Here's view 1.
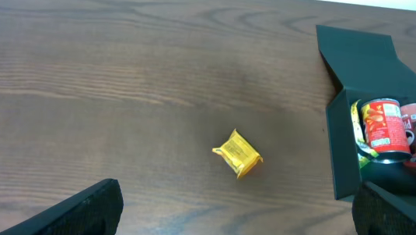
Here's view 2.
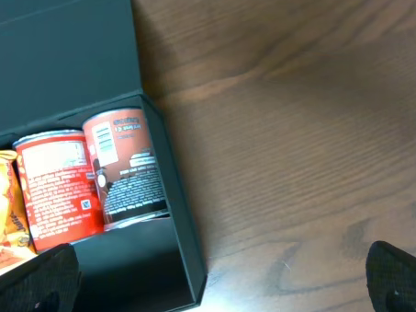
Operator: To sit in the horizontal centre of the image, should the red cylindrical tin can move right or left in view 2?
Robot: right
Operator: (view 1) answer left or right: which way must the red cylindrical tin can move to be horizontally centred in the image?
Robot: left
